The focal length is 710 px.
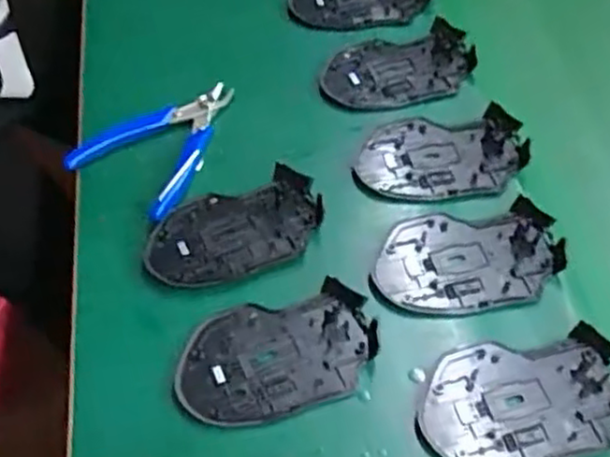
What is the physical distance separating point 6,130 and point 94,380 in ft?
1.748

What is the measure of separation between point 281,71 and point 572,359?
0.314 meters

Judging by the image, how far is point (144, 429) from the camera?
38.1 centimetres

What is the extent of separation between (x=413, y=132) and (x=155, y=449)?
0.281 m

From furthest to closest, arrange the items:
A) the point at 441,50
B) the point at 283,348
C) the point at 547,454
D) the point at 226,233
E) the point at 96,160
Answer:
the point at 441,50 > the point at 96,160 > the point at 226,233 > the point at 283,348 > the point at 547,454

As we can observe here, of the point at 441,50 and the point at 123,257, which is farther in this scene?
the point at 441,50

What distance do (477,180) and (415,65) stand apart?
0.121 m

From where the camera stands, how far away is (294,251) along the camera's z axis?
1.467ft

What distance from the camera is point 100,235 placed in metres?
0.458

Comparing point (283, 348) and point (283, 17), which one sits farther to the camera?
point (283, 17)

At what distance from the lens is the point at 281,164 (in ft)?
1.588

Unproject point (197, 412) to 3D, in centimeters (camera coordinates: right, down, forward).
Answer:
(-6.0, 10.3, 38.6)

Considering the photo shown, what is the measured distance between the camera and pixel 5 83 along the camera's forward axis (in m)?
0.842

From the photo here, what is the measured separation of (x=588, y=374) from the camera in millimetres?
392

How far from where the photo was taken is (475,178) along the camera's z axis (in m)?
0.486

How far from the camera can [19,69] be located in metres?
0.857

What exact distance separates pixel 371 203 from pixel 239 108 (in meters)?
0.141

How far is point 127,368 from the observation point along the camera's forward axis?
39.9 centimetres

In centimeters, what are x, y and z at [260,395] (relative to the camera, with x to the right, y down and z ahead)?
(-2.5, 9.4, 39.1)

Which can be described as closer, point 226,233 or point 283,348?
point 283,348

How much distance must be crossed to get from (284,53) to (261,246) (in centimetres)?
20.6

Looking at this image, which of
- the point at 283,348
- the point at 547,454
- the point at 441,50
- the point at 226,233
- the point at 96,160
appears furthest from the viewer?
the point at 441,50

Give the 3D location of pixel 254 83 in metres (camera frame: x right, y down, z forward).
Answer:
(-0.040, -0.115, 0.574)
